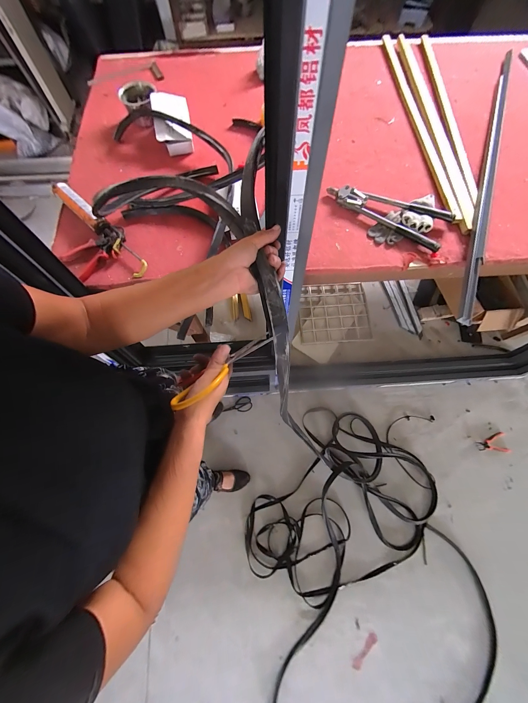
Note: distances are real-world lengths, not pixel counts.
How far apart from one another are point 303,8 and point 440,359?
1.59 meters

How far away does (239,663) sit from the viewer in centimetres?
110.2

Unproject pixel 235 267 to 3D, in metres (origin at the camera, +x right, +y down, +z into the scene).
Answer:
(-0.040, -0.116, 0.354)

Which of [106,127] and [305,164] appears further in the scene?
[106,127]

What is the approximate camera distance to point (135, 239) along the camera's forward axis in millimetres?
819

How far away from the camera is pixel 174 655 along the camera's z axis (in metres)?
1.11

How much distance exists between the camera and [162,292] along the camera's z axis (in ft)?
1.19

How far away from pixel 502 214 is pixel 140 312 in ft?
3.61

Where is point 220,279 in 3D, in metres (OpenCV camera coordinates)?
(-0.060, -0.100, 0.356)

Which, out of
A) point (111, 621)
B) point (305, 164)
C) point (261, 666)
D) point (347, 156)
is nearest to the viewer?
point (111, 621)

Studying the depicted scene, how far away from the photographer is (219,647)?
1119 mm

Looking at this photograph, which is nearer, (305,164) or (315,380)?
(305,164)

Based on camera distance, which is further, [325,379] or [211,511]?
[325,379]

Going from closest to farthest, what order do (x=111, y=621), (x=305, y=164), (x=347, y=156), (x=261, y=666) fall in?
(x=111, y=621) < (x=305, y=164) < (x=347, y=156) < (x=261, y=666)

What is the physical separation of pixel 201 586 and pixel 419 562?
1012mm

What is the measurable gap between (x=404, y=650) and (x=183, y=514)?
1.52m

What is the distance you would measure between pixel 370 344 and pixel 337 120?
3.638 ft

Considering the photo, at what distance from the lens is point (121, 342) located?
1.231 feet

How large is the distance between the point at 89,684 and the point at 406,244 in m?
1.00

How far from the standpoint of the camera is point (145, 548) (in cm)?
31.2

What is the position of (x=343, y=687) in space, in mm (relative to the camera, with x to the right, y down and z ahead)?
(330, 1403, 1070)

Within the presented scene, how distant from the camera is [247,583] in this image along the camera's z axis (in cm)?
115.4

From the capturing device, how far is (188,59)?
1.10 m
